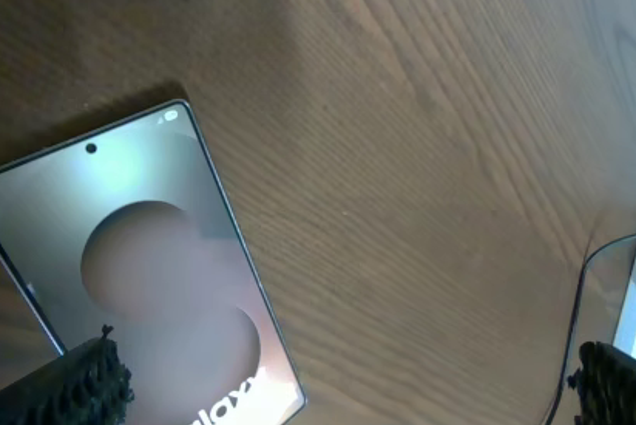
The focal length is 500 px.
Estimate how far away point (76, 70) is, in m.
0.171
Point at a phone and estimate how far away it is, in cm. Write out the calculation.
Position in the image: (104, 214)
Edge pixels: (53, 342), (251, 262)
Apparent size = √((251 - 53)² + (342 - 262)²) = 214 px
Actual size ≈ 7.7 cm
Distance = focal length × actual size / apparent size = 500 × 7.7 / 214 = 18.0 cm
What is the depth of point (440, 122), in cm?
32.1
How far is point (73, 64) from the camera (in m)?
0.170
